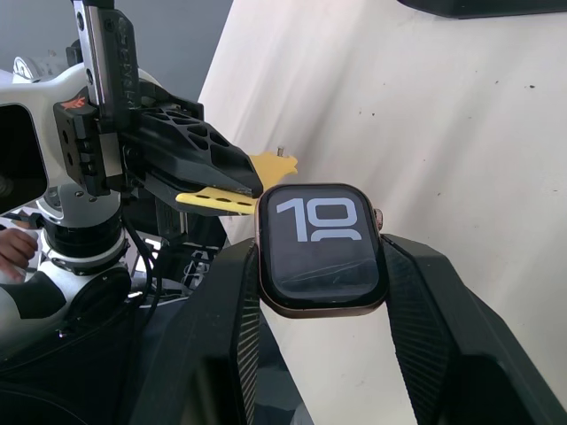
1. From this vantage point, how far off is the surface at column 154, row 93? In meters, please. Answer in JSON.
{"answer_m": 0.166}
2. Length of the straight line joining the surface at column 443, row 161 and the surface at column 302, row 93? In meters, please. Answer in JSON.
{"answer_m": 0.170}
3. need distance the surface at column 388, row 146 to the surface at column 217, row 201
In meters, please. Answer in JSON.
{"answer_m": 0.114}
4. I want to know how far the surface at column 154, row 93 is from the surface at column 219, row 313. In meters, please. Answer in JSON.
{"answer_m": 0.137}
